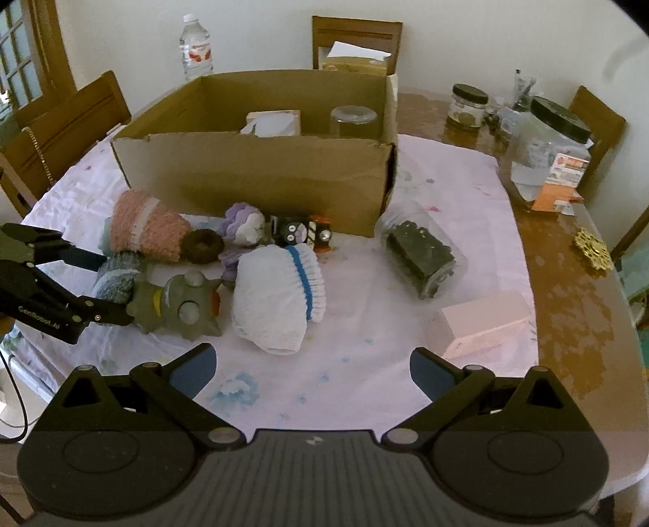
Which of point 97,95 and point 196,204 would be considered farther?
point 97,95

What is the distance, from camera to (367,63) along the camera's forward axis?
1.601 feet

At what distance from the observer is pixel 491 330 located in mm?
186

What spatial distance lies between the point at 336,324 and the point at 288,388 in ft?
0.212

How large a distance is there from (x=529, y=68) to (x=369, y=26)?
2.443 feet

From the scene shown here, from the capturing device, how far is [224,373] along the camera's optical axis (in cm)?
21.3

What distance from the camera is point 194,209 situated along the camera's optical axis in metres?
0.310

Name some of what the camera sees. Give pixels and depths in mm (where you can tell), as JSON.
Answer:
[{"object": "open cardboard box", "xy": [252, 170], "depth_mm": 249}, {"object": "pink carton", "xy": [487, 320], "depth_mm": 190}, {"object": "water bottle", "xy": [196, 47]}, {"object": "roll", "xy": [118, 276], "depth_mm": 216}]

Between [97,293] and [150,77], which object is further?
[150,77]

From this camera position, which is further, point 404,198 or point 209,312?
point 404,198

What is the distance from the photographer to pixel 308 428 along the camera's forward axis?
189mm

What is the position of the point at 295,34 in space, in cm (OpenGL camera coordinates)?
(-8.5, 109.8, -102.8)

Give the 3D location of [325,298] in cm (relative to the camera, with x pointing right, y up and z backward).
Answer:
(0.9, -1.6, -22.9)

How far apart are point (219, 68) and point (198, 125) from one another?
119.0cm

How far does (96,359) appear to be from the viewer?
0.213 meters

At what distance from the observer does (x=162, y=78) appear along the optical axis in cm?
126.3

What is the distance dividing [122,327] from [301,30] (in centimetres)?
139.3

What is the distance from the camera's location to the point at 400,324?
0.236 meters
